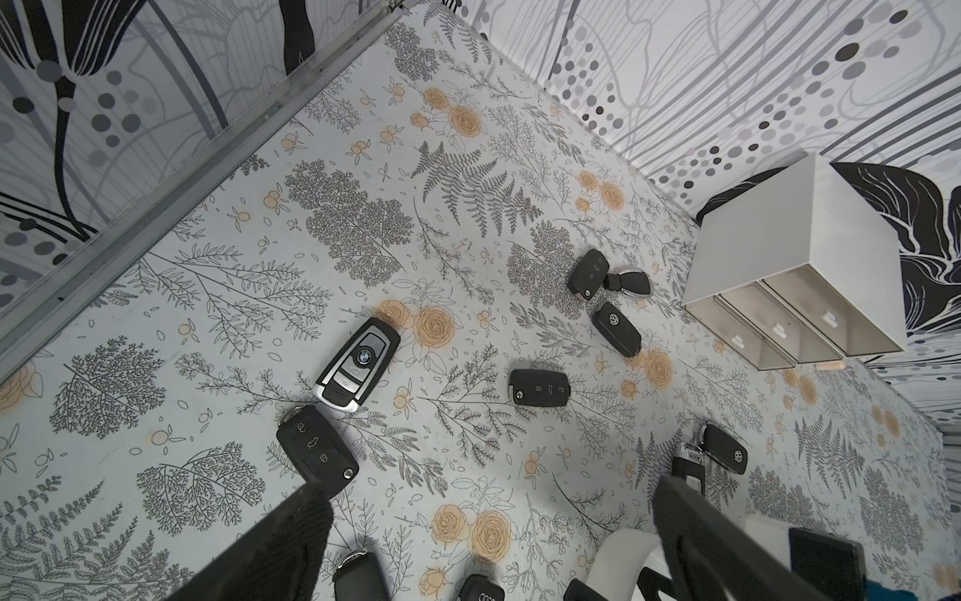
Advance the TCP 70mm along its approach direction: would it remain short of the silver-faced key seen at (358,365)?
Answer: yes
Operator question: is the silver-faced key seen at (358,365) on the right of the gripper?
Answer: no
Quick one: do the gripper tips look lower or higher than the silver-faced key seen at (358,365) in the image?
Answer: lower
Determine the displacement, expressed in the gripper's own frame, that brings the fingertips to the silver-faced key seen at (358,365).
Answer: left by 106mm, down by 81mm, forward by 165mm
